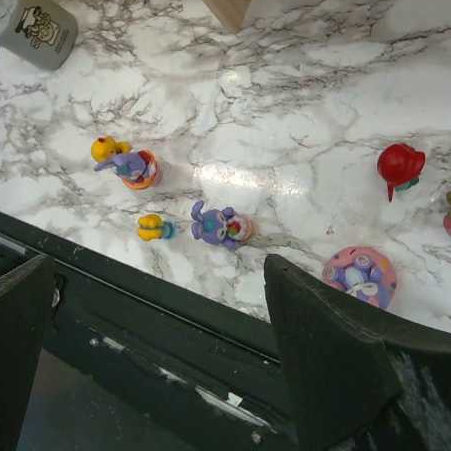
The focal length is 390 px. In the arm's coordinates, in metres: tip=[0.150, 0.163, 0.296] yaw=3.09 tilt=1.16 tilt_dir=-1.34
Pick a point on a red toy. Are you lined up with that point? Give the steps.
Red toy: pixel (401, 163)
Where the gripper would land if it went straight down: (325, 281)
Offset right in the picture ≈ 0.078 m
Offset up in the picture ≈ 0.092 m
Picture right, in the arm's axes = (cos(yaw), sin(yaw)) = (cos(3.09), sin(3.09)) = (-0.999, 0.052)
Picture up, in the arm's axes = (-sin(yaw), cos(yaw)) = (-0.052, -0.999)
Move = offset right × picture right + offset up × picture up = 0.078 × (-0.999, 0.052) + 0.092 × (-0.052, -0.999) = (-0.083, -0.088) m
Goal = tip + move = (0.150, 0.163) + (-0.083, -0.088) = (0.067, 0.075) m
Distance to move = √((-0.083)² + (-0.088)²) = 0.121 m
Lined up (within 0.02 m)? 0.121 ≥ 0.02, so no
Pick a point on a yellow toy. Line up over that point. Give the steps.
Yellow toy: pixel (105, 148)
Where the gripper would land if it went straight down: (325, 281)
Offset right in the picture ≈ -0.242 m
Offset up in the picture ≈ 0.173 m
Picture right, in the arm's axes = (cos(yaw), sin(yaw)) = (cos(3.09), sin(3.09)) = (-0.999, 0.052)
Picture up, in the arm's axes = (-sin(yaw), cos(yaw)) = (-0.052, -0.999)
Move = offset right × picture right + offset up × picture up = -0.242 × (-0.999, 0.052) + 0.173 × (-0.052, -0.999) = (0.233, -0.185) m
Goal = tip + move = (0.150, 0.163) + (0.233, -0.185) = (0.383, -0.022) m
Distance to move = √(0.233² + (-0.185)²) = 0.298 m
Lined up already (within 0.02 m)? 0.298 ≥ 0.02, so no
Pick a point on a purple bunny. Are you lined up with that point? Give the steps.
Purple bunny: pixel (129, 166)
Where the gripper would land if it went straight down: (325, 281)
Offset right in the picture ≈ -0.187 m
Offset up in the picture ≈ 0.133 m
Picture right, in the arm's axes = (cos(yaw), sin(yaw)) = (cos(3.09), sin(3.09)) = (-0.999, 0.052)
Picture up, in the arm's axes = (-sin(yaw), cos(yaw)) = (-0.052, -0.999)
Move = offset right × picture right + offset up × picture up = -0.187 × (-0.999, 0.052) + 0.133 × (-0.052, -0.999) = (0.180, -0.143) m
Goal = tip + move = (0.150, 0.163) + (0.180, -0.143) = (0.330, 0.020) m
Distance to move = √(0.180² + (-0.143)²) = 0.230 m
Lined up (within 0.02 m)? 0.230 ≥ 0.02, so no
